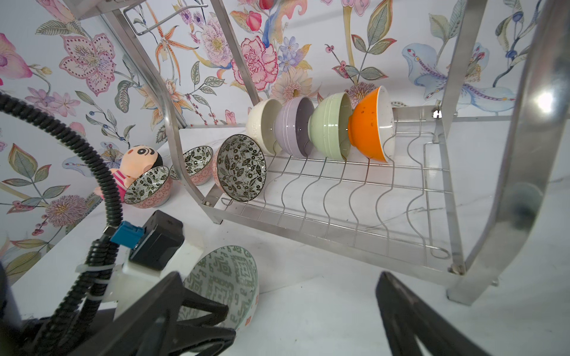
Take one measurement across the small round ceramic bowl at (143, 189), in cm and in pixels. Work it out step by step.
Real size ≈ 11.9 cm
Opposite edges: (130, 204), (170, 177)
Size in the image = √((170 − 130)² + (204 − 177)²) = 48 px
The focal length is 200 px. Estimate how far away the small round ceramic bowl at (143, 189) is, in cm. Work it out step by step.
Depth = focal length × real size / size in the image = 200 × 11.9 / 48 = 49.6 cm
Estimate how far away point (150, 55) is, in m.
0.69
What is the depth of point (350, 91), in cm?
50.7
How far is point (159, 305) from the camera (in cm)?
7.8
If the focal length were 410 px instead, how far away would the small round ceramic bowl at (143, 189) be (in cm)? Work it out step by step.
Depth = focal length × real size / size in the image = 410 × 11.9 / 48 = 101.6 cm
